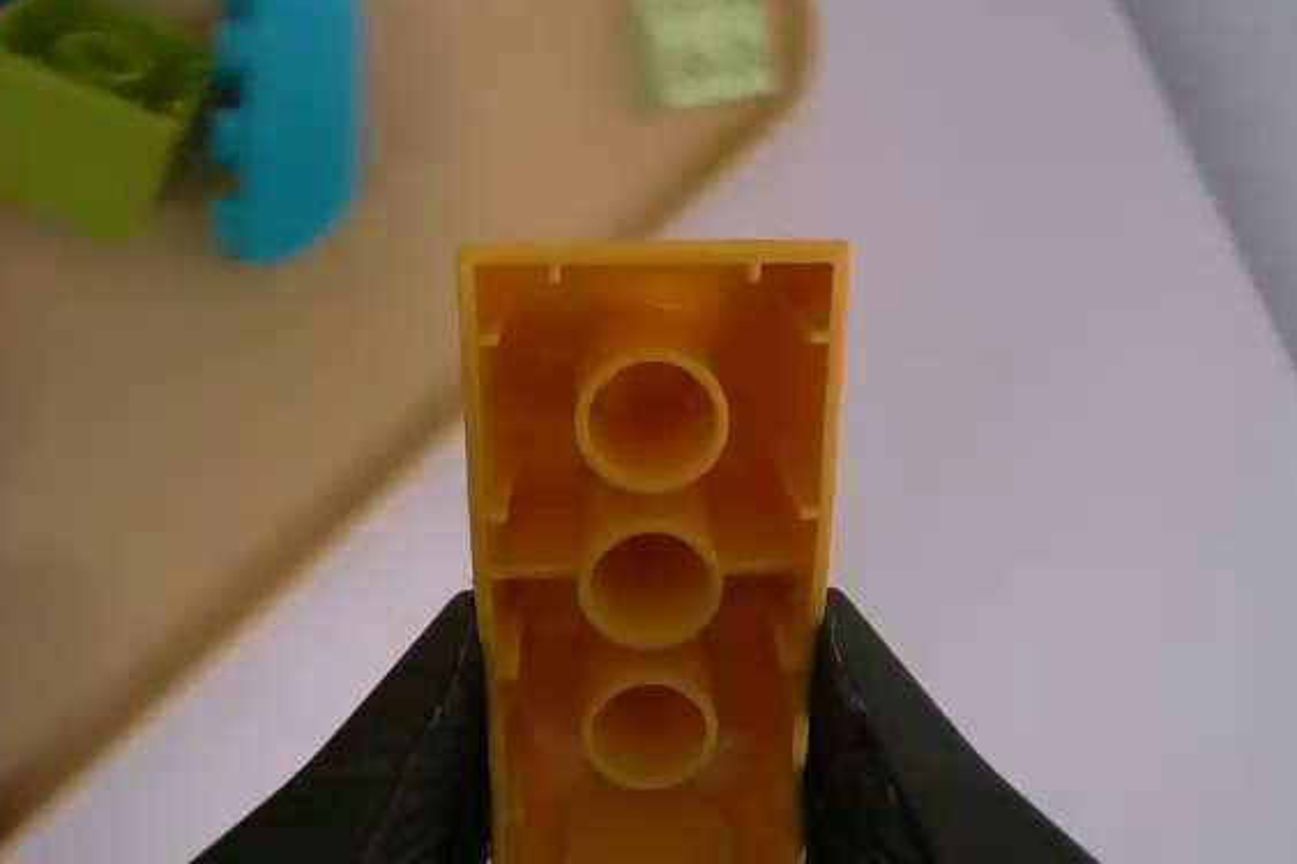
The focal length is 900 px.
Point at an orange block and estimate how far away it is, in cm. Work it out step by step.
Position in the image: (650, 381)
Edges: (473, 552), (828, 552)
Span in pixels = 828 - 473 = 355 px
Actual span ≈ 2.9 cm
Distance = focal length * actual span / span in pixels = 900 * 2.9 / 355 = 7.4 cm
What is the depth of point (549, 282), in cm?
7.1
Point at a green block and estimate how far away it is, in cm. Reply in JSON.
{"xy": [79, 91], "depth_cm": 14.8}
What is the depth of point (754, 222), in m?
0.249
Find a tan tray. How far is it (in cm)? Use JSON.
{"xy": [125, 432], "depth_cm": 17.7}
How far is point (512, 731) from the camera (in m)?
0.079
